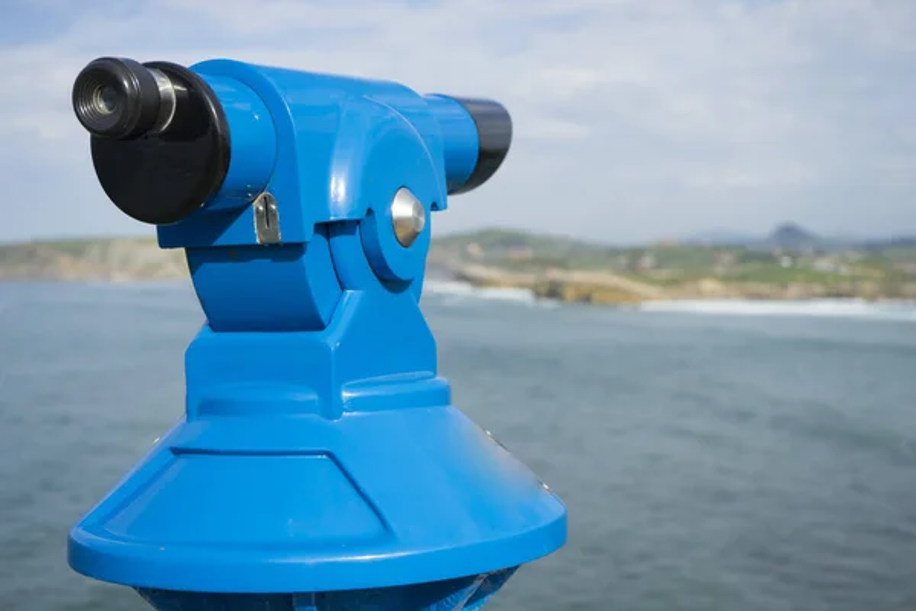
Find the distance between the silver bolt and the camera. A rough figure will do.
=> Roughly 1157mm from the viewpoint.
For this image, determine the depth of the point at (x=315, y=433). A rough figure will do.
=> Roughly 1123mm from the viewpoint.
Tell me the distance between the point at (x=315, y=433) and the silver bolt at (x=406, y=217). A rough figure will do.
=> Looks like 142mm.
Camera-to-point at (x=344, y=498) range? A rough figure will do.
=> Close to 1106mm.
